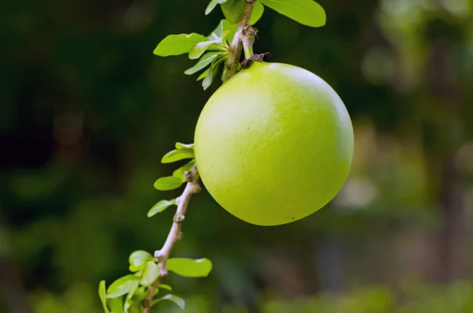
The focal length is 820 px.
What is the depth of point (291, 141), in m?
0.598
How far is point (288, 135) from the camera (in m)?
0.598
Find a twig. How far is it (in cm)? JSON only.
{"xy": [173, 232], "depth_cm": 66.4}
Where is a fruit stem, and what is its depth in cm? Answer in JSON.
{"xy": [248, 40], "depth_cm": 64.6}
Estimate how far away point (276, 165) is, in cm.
60.0
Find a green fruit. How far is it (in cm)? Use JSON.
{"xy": [273, 144], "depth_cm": 59.8}
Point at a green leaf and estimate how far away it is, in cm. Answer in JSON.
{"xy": [178, 44], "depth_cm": 66.4}
